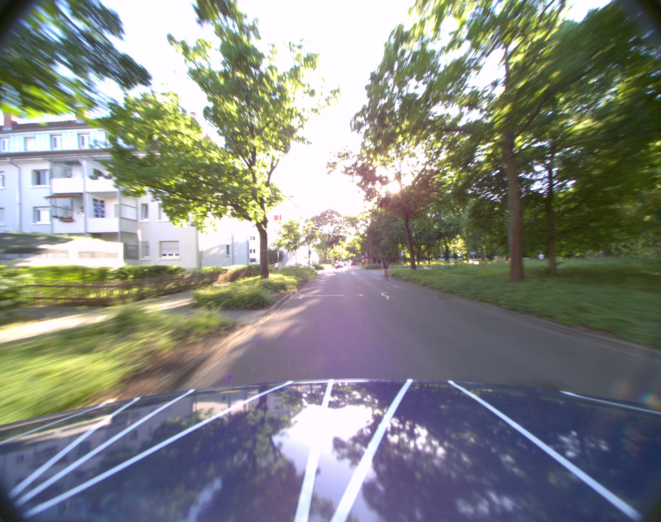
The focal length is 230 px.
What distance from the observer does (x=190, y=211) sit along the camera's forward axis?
1194cm

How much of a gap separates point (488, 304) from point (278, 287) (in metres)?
8.81

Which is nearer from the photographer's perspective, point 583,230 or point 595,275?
point 595,275

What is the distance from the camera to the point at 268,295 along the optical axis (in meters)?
8.92

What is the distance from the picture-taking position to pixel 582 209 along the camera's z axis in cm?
1192

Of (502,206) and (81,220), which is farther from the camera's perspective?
(81,220)

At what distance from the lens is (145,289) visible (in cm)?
923

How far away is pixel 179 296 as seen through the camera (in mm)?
10782

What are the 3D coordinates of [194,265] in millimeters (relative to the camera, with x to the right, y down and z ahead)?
(-10944, 148, 18526)

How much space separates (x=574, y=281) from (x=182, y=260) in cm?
2490

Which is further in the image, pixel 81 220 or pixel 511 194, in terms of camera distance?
pixel 81 220

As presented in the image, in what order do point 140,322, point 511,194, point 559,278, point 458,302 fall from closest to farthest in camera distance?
point 140,322, point 511,194, point 458,302, point 559,278

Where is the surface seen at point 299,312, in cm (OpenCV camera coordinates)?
(-111, 167, 795)

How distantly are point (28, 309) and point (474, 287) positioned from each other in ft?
45.5

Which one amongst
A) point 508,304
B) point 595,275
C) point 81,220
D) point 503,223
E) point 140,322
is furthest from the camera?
point 81,220

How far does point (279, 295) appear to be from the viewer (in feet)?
35.7

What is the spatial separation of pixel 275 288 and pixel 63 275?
7.36 metres

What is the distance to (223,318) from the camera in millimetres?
6876

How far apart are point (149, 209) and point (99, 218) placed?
3776 millimetres

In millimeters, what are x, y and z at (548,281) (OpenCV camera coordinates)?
(11580, 924, 12390)

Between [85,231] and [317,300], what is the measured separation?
19.8 meters

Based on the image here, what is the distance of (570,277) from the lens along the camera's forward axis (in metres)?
12.2

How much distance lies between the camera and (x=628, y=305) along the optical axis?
17.2ft
